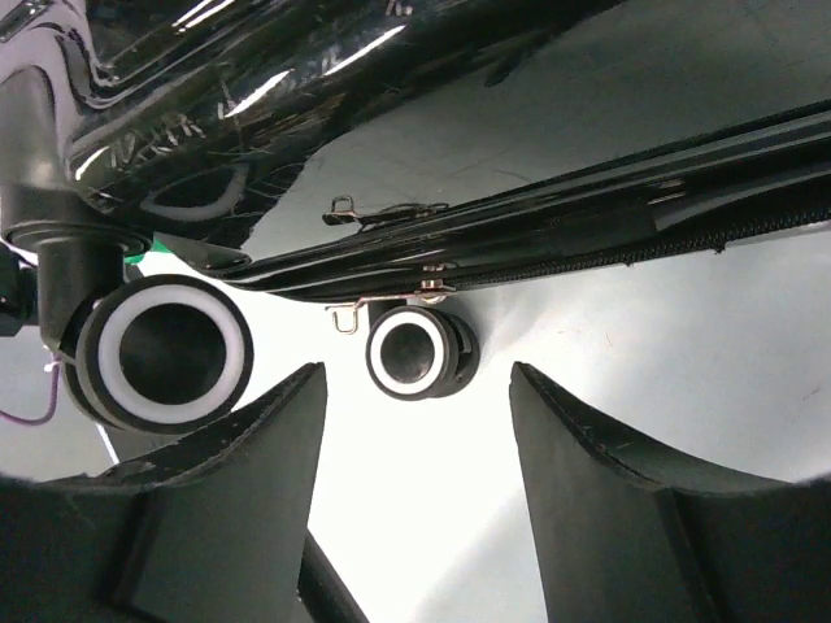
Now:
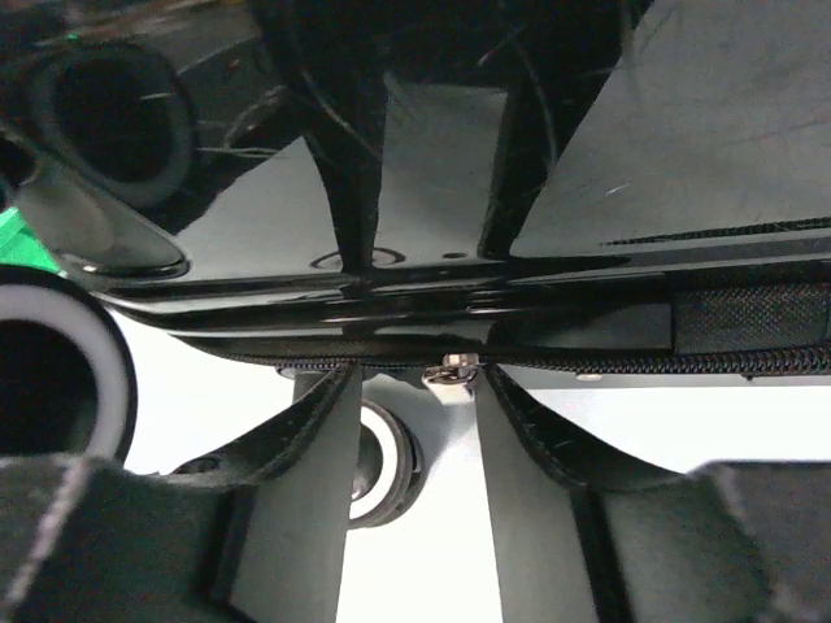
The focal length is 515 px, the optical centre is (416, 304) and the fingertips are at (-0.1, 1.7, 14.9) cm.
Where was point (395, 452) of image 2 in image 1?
[441, 342]
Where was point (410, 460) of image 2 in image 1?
[456, 345]
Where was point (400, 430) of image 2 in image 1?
[443, 325]
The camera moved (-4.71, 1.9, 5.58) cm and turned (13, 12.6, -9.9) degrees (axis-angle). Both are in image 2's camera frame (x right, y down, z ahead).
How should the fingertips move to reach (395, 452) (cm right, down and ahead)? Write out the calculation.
In image 1: (441, 342)
Lens distortion: small
With the camera's turn undone = (441, 342) rotated by (-13, -12.6, 9.9) degrees = (307, 459)
Parallax in x = 307 - 395 = -88 px
Pixels from centre = 307 - 416 = -109 px
Depth = (focal length × move right - pixels from centre × move ahead) / parallax = (515 × (-4.71) - (-109) × 5.58) / (-88) = (-2425.65 - (-608.22)) / (-88) = -1817.43 / (-88) = 20.7 cm
Right of the camera = (x - centre x) × depth / focal length = (395 - 416) × 20.7 / 515 = -0.8 cm
Down from the camera = (y - centre y) × depth / focal length = (452 - 304) × 20.7 / 515 = 5.9 cm
Offset = (right, down, depth) - fingertips = (-0.8, 5.9, 20.7) - (-0.1, 1.7, 14.9) = (-0.7, 4.2, 5.8) cm
If I closed now, would that point be between the fingertips? no
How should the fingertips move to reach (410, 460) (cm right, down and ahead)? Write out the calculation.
In image 1: (456, 345)
Lens distortion: small
With the camera's turn undone = (456, 345) rotated by (-13, -12.6, 9.9) degrees = (323, 464)
Parallax in x = 323 - 410 = -87 px
Pixels from centre = 323 - 416 = -93 px
Depth = (focal length × move right - pixels from centre × move ahead) / parallax = (515 × (-4.71) - (-93) × 5.58) / (-87) = (-2425.65 - (-518.94)) / (-87) = -1906.71 / (-87) = 21.9 cm
Right of the camera = (x - centre x) × depth / focal length = (410 - 416) × 21.9 / 515 = -0.3 cm
Down from the camera = (y - centre y) × depth / focal length = (460 - 304) × 21.9 / 515 = 6.6 cm
Offset = (right, down, depth) - fingertips = (-0.3, 6.6, 21.9) - (-0.1, 1.7, 14.9) = (-0.2, 4.9, 7.0) cm
If I closed now, would that point be between the fingertips? no
